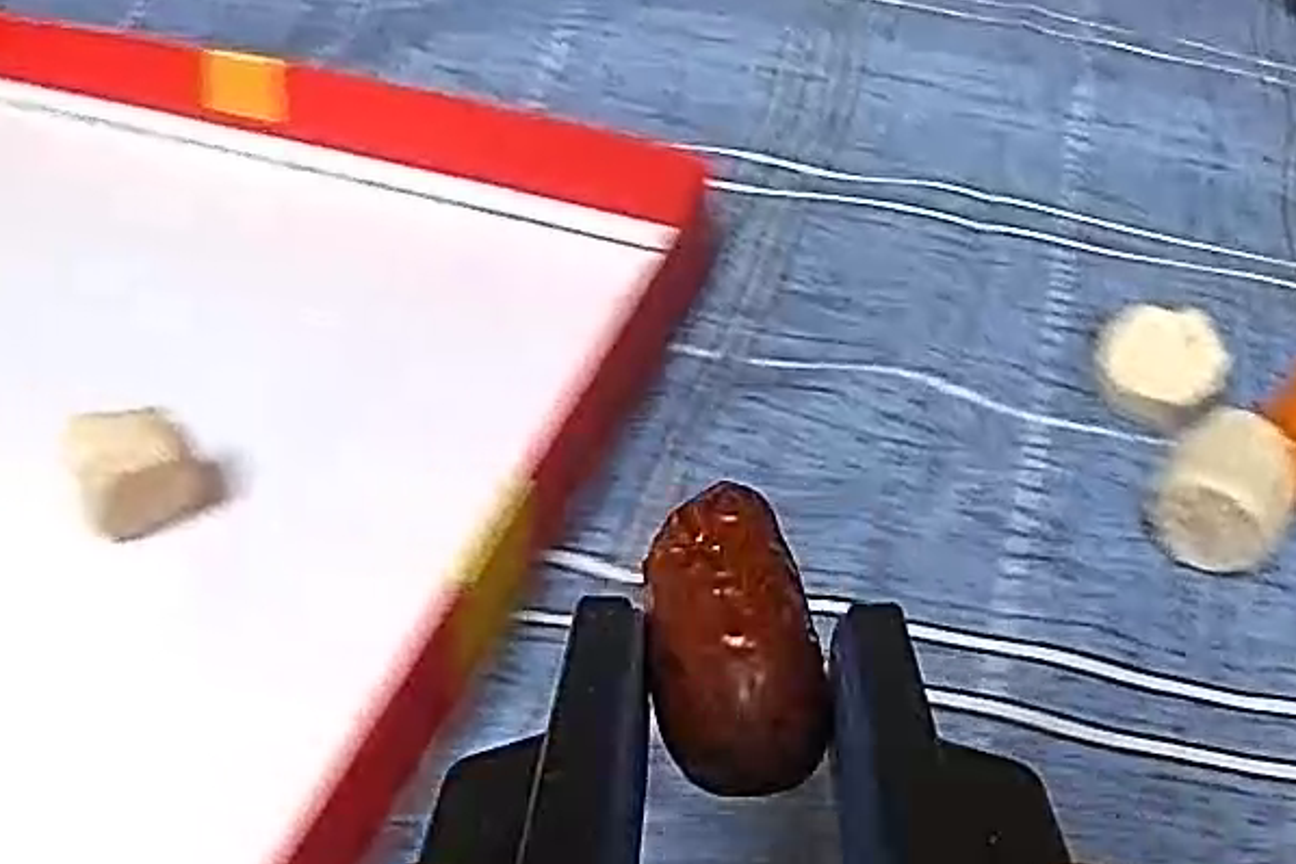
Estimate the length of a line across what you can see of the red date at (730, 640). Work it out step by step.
Physical span ≈ 1.5 cm
Edges: (649, 650), (815, 631)
Span in the image = √((815 - 649)² + (650 - 631)²) = 167 px
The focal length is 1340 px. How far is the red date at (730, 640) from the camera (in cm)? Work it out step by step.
Distance from the camera = focal length · physical span / span in the image = 1340 · 1.5 / 167 = 12.0 cm
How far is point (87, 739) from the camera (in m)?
0.196
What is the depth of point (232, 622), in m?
0.219
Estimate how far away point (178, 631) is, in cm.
21.6
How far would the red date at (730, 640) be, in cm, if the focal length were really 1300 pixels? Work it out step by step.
Distance from the camera = focal length · physical span / span in the image = 1300 · 1.5 / 167 = 11.7 cm
